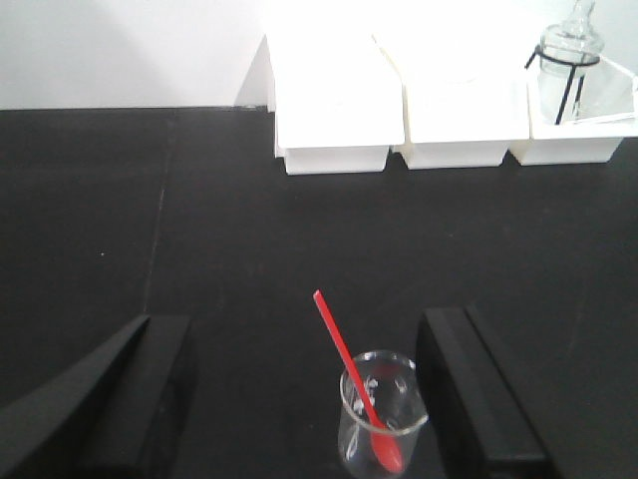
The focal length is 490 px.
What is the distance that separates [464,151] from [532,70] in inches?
6.32

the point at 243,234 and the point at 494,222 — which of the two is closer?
the point at 243,234

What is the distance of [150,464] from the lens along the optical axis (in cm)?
7.8

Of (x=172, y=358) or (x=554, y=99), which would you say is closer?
(x=172, y=358)

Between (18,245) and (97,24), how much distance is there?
0.34m

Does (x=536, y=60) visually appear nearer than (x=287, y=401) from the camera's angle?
No

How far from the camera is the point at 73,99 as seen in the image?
72.9 centimetres

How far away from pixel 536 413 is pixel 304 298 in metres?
0.39

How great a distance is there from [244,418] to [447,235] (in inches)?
11.81

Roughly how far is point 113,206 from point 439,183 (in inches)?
15.44

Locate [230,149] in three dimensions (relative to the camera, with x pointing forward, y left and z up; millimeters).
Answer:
(663, 103, 94)

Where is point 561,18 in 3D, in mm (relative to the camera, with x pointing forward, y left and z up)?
(770, -396, 312)

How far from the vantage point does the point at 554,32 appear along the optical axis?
2.086ft

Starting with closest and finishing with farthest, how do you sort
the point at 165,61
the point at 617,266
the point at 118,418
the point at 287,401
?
1. the point at 118,418
2. the point at 287,401
3. the point at 617,266
4. the point at 165,61

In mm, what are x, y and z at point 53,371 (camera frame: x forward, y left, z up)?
(386, 197, -119)

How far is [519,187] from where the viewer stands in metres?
0.62

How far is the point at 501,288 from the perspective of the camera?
48.5 cm

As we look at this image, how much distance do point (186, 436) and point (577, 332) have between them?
346mm

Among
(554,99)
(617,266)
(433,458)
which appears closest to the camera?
(433,458)

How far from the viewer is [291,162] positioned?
61.0 centimetres

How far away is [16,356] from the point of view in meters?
0.39

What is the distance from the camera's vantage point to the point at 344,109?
0.59 m

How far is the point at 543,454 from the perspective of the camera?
71mm
